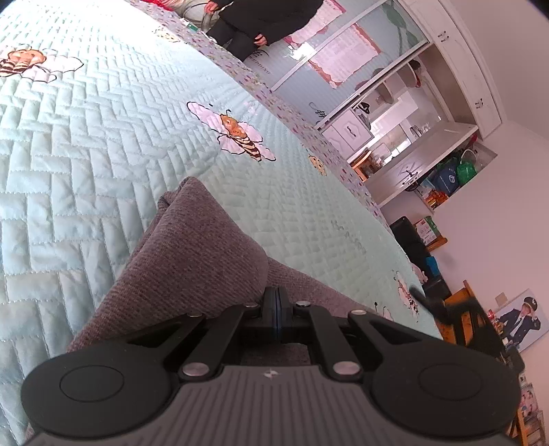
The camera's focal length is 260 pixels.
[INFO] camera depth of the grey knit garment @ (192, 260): 10.6 centimetres
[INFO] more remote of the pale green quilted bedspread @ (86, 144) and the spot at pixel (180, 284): The pale green quilted bedspread @ (86, 144)
